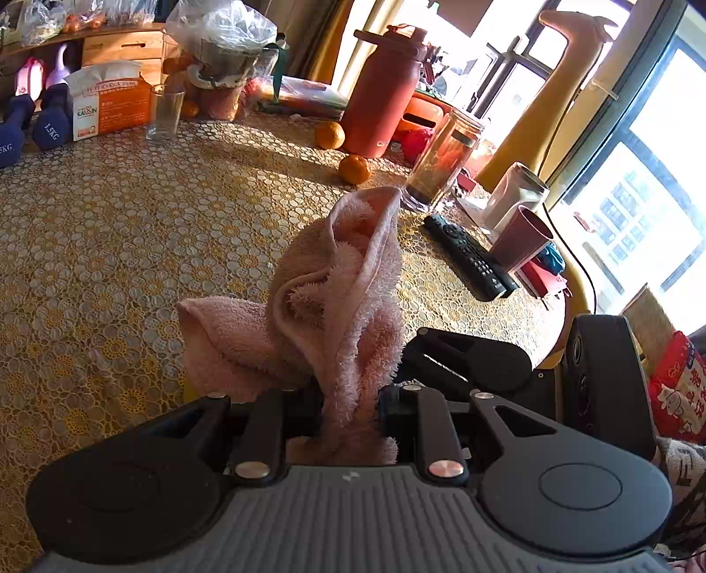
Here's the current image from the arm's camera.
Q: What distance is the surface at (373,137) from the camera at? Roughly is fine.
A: The surface at (373,137) sits about 55 cm away.
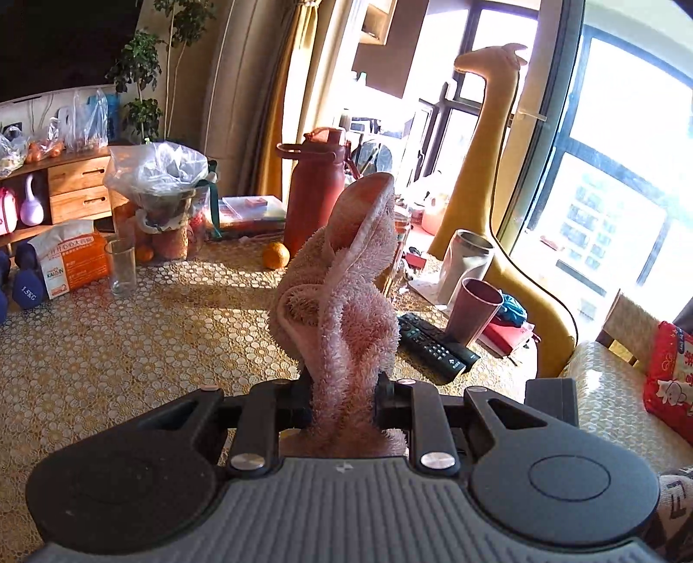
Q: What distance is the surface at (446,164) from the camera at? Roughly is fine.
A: The surface at (446,164) sits about 291 cm away.
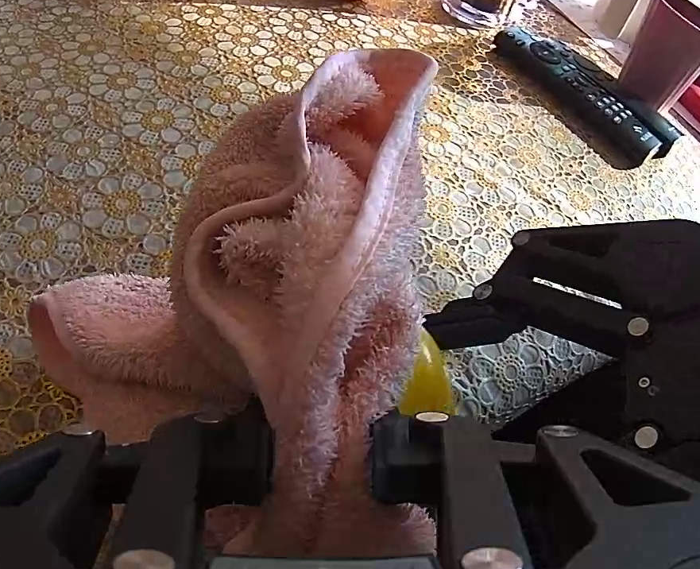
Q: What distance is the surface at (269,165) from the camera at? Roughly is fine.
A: The surface at (269,165) sits about 14 cm away.
